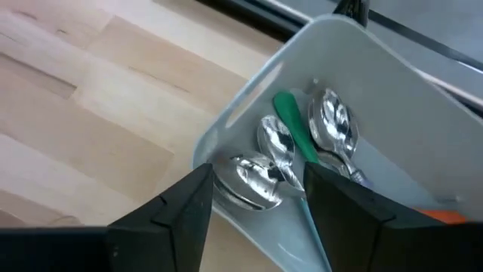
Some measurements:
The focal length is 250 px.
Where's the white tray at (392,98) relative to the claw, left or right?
Right.

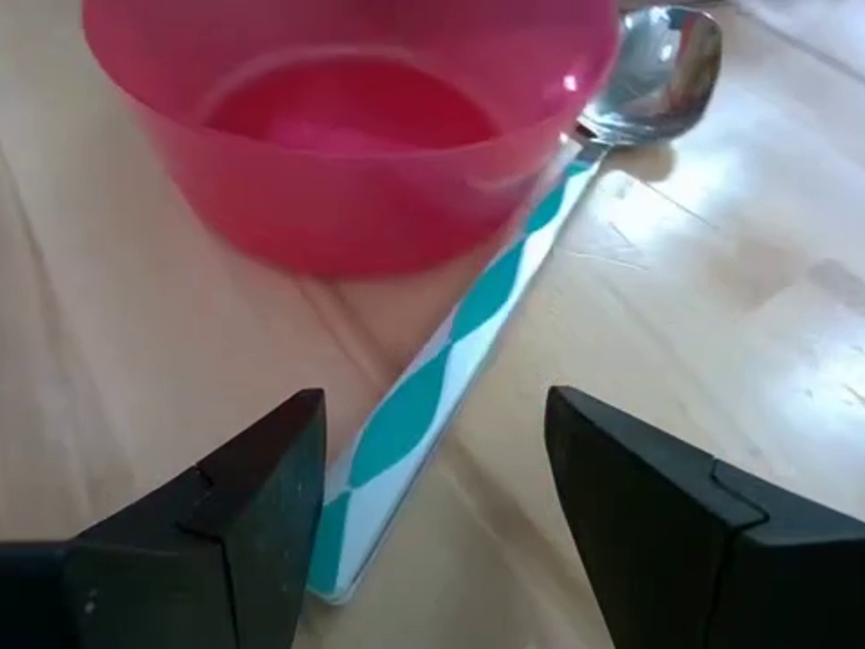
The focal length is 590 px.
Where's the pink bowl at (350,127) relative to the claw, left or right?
Left.

